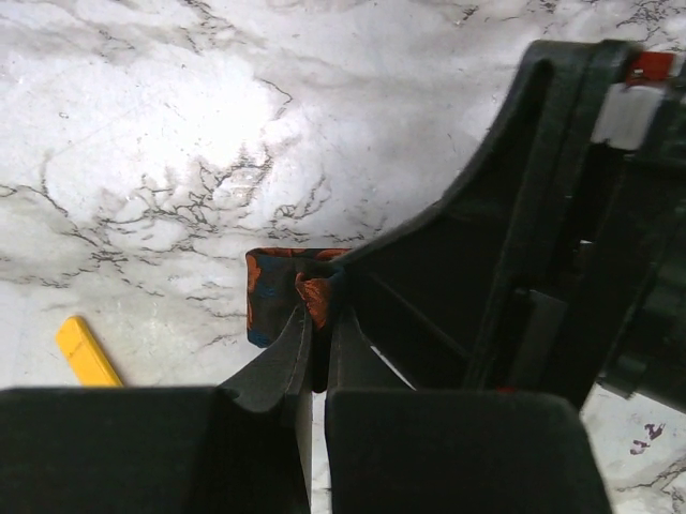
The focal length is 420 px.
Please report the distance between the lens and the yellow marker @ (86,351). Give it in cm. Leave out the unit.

18.0

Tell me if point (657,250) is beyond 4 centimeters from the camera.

yes

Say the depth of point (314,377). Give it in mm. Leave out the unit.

117

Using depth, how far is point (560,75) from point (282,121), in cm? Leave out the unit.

12.4

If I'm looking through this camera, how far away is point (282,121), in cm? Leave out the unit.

17.7

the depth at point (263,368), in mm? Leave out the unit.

89

